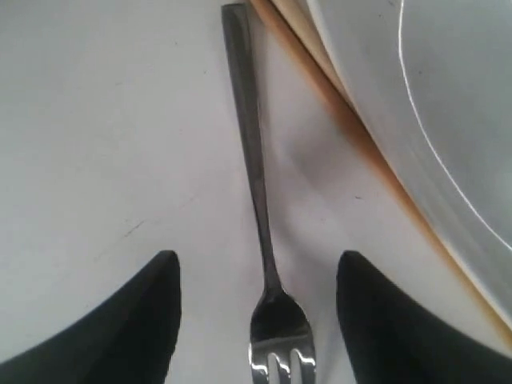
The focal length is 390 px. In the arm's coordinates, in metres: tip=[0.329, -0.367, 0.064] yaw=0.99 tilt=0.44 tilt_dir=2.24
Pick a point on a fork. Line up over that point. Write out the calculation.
Fork: at (282, 334)
Spot straight below the gripper: (247, 262)
Offset right in the picture ≈ 0.011 m
Offset up in the picture ≈ -0.025 m
Picture right, in the arm's axes = (cos(yaw), sin(yaw)) = (cos(0.99), sin(0.99)) = (0.549, 0.836)
Picture up, in the arm's axes = (-sin(yaw), cos(yaw)) = (-0.836, 0.549)
Move = offset right * picture right + offset up * picture up = 0.011 * (0.549, 0.836) + (-0.025) * (-0.836, 0.549) = (0.027, -0.005) m
Target = tip + move = (0.329, -0.367) + (0.027, -0.005) = (0.356, -0.372) m
Distance to move = sqrt(0.027^2 + (-0.005)^2) = 0.027 m
Already lined up (within 0.02 m)? 0.027 >= 0.02, so no
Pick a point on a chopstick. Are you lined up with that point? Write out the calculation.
Chopstick: at (346, 118)
Spot straight below the gripper: (247, 262)
Offset right in the picture ≈ 0.038 m
Offset up in the picture ≈ 0.056 m
Picture right, in the arm's axes = (cos(yaw), sin(yaw)) = (cos(0.99), sin(0.99)) = (0.549, 0.836)
Picture up, in the arm's axes = (-sin(yaw), cos(yaw)) = (-0.836, 0.549)
Move = offset right * picture right + offset up * picture up = 0.038 * (0.549, 0.836) + 0.056 * (-0.836, 0.549) = (-0.026, 0.063) m
Target = tip + move = (0.329, -0.367) + (-0.026, 0.063) = (0.303, -0.304) m
Distance to move = sqrt((-0.026)^2 + 0.063^2) = 0.068 m
Lined up (within 0.02 m)? 0.068 >= 0.02, so no
